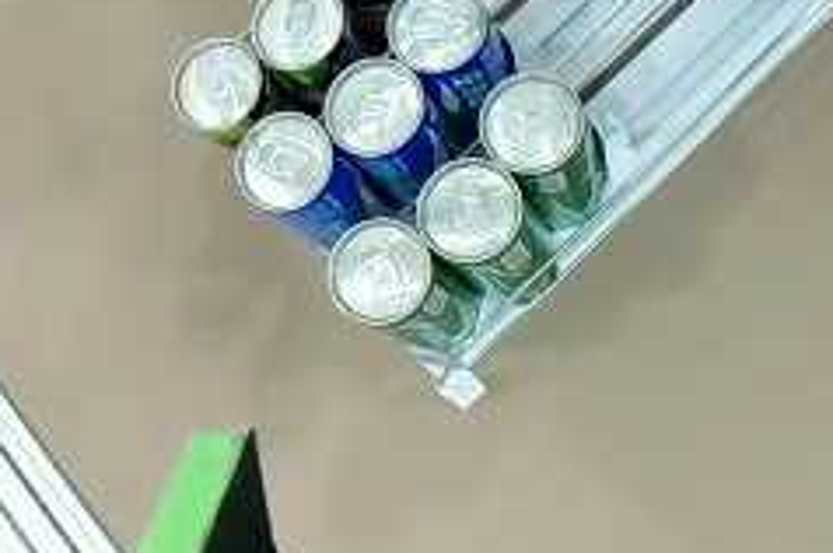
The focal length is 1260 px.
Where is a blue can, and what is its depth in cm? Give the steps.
Position in the image: (292, 173)
Edge pixels: (266, 210), (339, 150)
Apparent size = sqrt((339 - 266)^2 + (210 - 150)^2) = 94 px
Actual size: about 4.8 cm
Distance from the camera = focal length * actual size / apparent size = 1260 * 4.8 / 94 = 64.3 cm
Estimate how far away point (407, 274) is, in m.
0.59
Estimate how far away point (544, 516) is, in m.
0.69
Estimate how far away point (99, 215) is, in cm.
77.7
